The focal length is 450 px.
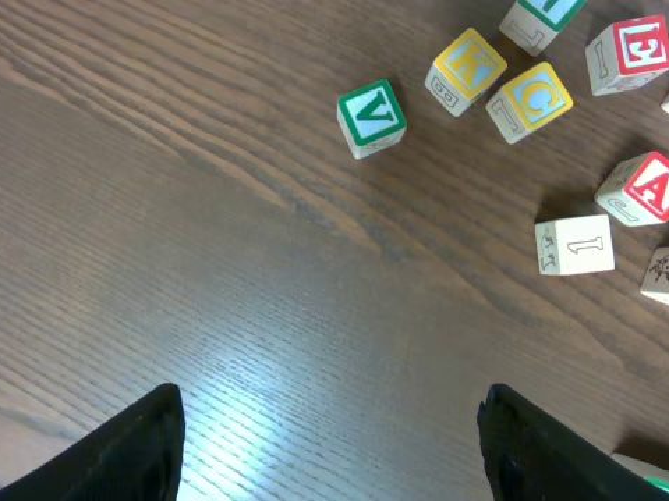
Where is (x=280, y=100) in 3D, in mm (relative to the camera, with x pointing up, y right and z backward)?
(93, -34, -281)

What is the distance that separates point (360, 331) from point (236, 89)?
0.554ft

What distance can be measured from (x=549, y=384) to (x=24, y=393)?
1.063 feet

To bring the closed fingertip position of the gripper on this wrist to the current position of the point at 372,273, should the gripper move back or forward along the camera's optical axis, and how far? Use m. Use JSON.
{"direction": "forward", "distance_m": 0.181}

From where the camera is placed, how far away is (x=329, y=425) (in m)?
0.274

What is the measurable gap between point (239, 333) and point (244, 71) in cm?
16.3

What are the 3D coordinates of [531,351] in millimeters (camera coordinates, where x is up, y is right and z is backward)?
(-61, 119, -273)

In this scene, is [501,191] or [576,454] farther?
[501,191]

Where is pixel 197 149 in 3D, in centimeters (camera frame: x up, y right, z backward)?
(6.3, -8.6, -28.1)

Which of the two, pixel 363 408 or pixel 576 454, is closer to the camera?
pixel 576 454

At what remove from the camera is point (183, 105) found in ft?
0.925

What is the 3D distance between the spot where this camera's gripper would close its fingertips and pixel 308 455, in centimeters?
20.1

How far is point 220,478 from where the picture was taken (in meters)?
0.274

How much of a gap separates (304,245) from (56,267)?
15.7 centimetres

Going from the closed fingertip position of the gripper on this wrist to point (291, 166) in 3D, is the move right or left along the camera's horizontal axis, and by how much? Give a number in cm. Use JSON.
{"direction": "left", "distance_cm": 2.4}

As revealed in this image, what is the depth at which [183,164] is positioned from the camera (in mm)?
281

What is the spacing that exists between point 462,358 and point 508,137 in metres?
0.136

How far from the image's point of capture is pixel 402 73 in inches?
11.02

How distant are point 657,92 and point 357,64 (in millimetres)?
184

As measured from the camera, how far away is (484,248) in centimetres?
27.6

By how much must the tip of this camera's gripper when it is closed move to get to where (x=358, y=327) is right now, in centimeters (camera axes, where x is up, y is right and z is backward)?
(-1.3, 1.7, -18.1)

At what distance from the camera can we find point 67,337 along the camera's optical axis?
27.9 centimetres

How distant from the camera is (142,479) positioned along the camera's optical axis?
0.078 metres

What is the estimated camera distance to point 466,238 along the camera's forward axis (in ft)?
0.906

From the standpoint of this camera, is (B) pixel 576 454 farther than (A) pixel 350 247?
No
